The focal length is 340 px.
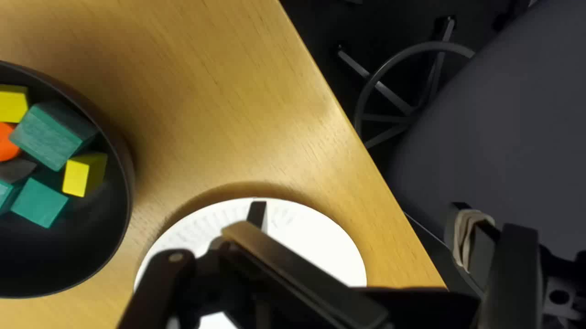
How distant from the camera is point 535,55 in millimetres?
483

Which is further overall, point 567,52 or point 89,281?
point 567,52

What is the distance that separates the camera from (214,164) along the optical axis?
0.305 metres

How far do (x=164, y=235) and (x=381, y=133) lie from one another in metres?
0.996

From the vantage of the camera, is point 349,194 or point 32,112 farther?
point 349,194

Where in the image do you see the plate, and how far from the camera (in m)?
(315, 237), 0.334 m

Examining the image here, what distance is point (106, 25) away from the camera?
26.2 cm

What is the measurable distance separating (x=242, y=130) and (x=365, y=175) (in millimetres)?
125

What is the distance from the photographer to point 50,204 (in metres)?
0.269

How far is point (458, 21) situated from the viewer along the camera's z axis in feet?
3.587

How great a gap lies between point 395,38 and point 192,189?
98.8 cm

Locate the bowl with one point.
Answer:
(64,261)

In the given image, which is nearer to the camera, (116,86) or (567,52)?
(116,86)

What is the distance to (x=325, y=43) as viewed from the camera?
3.506 feet

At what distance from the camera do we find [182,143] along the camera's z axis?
0.295 meters

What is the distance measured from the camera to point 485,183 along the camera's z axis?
0.543m

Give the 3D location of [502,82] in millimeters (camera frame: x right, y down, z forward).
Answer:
(315, -127, 510)

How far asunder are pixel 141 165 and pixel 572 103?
56.3 cm

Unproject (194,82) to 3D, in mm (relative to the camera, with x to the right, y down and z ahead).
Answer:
(-84, -71, 281)
